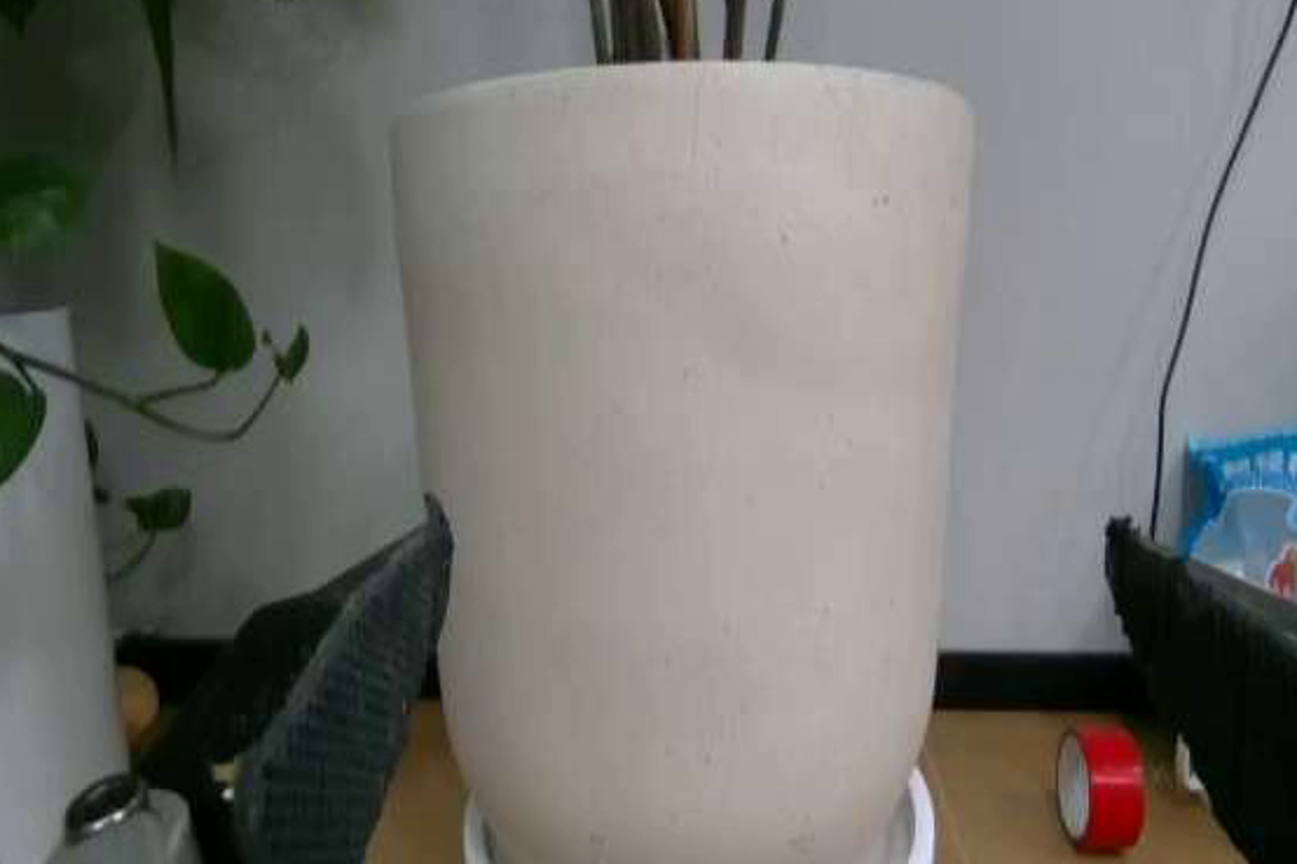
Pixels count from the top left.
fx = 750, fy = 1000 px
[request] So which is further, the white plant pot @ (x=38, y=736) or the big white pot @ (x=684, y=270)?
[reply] white plant pot
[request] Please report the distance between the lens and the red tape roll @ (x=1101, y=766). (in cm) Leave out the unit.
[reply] 74
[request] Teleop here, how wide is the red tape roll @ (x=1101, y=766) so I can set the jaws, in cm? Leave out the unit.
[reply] 8
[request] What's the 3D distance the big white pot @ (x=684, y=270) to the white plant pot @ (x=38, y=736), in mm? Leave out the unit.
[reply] 706
